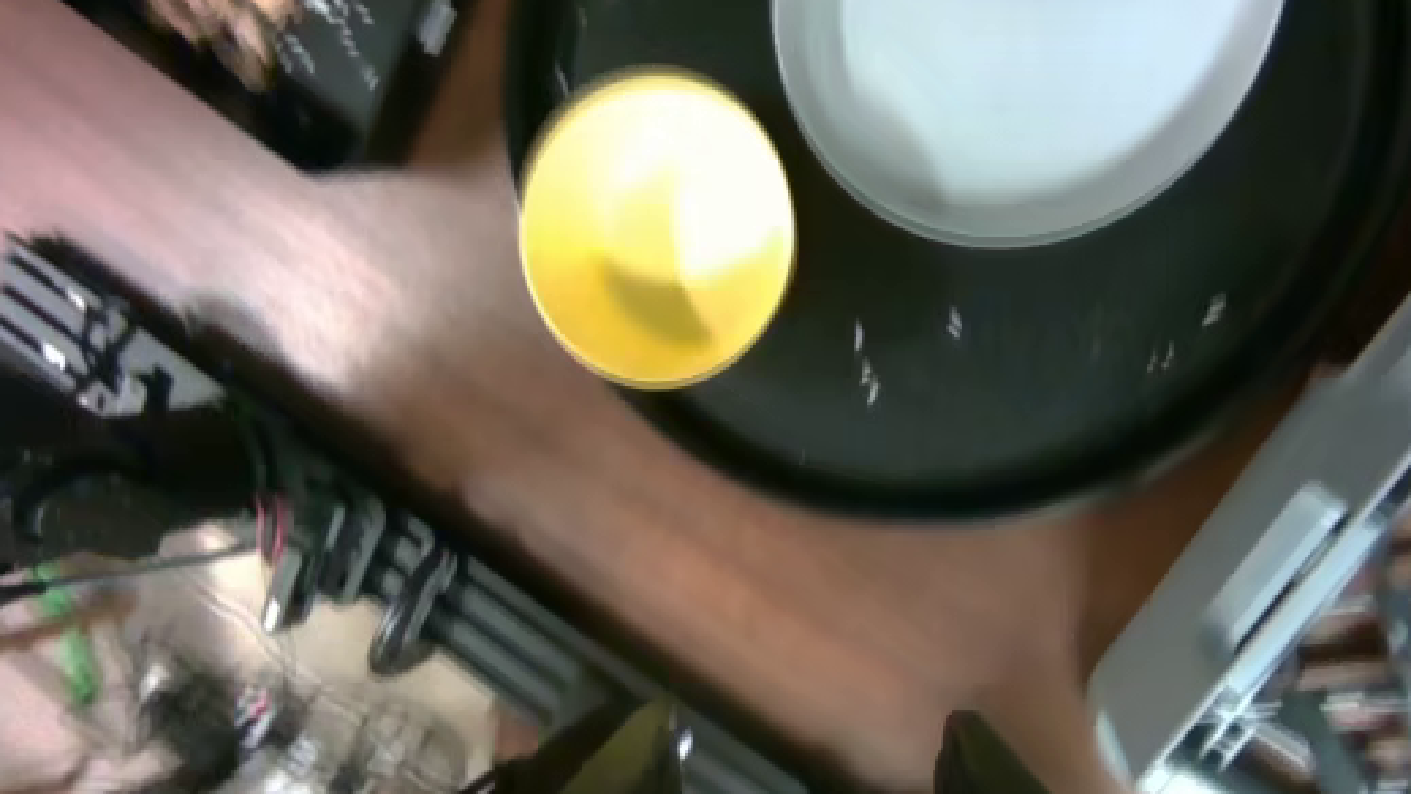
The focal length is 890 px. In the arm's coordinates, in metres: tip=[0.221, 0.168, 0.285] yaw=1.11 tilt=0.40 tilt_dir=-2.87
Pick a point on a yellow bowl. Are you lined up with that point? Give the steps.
Yellow bowl: at (656, 205)
Going straight down, the gripper lands at: (986, 425)
Error right in the picture ~ -0.147 m
Error up in the picture ~ 0.096 m
Picture right, in the arm's axes = (cos(yaw), sin(yaw)) = (cos(1.11), sin(1.11)) = (0.445, 0.896)
Picture up, in the arm's axes = (-sin(yaw), cos(yaw)) = (-0.896, 0.445)
Move = error right * picture right + error up * picture up = -0.147 * (0.445, 0.896) + 0.096 * (-0.896, 0.445) = (-0.151, -0.089) m
Target = tip + move = (0.221, 0.168) + (-0.151, -0.089) = (0.070, 0.079) m
Length of the move = sqrt((-0.151)**2 + (-0.089)**2) = 0.175 m
Lined up (within 0.02 m)? 0.175 >= 0.02, so no
